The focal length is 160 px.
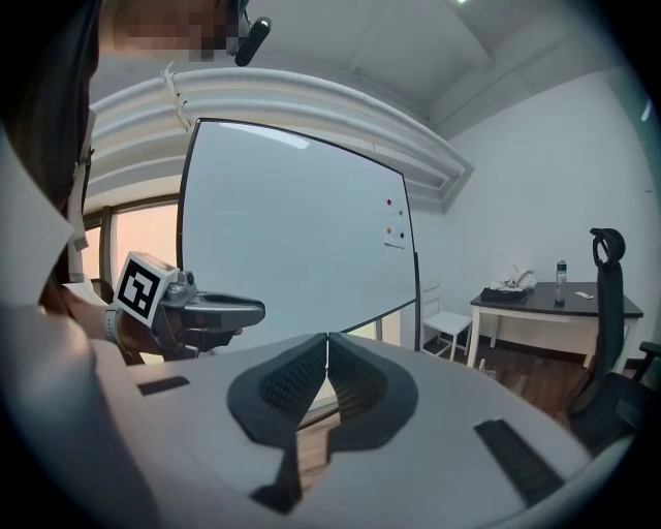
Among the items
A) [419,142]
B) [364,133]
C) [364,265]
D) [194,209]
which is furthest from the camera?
[419,142]

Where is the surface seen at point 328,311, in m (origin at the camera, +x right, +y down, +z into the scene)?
(-0.011, 0.212, 0.613)

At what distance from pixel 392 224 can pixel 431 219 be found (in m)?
1.12

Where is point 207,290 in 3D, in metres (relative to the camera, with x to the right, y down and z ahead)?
(-0.374, 0.095, 0.391)

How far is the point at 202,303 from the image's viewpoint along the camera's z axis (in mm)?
170

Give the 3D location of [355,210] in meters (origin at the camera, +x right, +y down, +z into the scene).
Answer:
(0.116, -0.235, 0.718)

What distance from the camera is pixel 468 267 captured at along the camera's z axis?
1.45 meters

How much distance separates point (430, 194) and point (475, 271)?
1.04m

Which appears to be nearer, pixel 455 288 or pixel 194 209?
pixel 194 209

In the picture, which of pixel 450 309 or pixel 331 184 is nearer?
pixel 331 184

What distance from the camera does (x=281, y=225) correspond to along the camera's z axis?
0.53m

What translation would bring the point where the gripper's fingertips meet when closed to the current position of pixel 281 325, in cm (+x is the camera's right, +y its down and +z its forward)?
(-16.9, 18.1, 40.2)

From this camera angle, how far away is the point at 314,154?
611 mm

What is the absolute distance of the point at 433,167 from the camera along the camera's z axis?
133.8 centimetres

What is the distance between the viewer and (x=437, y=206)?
1681mm

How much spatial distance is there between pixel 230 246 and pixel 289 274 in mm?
217

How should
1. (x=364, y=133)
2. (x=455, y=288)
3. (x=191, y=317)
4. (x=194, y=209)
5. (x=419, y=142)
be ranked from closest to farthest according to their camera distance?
(x=191, y=317), (x=194, y=209), (x=364, y=133), (x=419, y=142), (x=455, y=288)

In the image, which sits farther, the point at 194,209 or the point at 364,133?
the point at 364,133

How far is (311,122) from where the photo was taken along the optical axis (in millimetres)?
763

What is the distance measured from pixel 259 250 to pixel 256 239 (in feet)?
0.13

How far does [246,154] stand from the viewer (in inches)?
18.11

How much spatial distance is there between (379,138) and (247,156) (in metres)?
0.96

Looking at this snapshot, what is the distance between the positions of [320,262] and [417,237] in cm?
129.9

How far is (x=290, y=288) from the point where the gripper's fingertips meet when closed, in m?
0.46

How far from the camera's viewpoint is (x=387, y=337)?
4.668 ft

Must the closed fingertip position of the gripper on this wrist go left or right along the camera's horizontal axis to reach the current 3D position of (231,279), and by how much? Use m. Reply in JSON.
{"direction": "left", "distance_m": 0.303}

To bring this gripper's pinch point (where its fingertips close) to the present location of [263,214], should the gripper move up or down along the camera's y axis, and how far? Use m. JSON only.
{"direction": "up", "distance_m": 0.207}
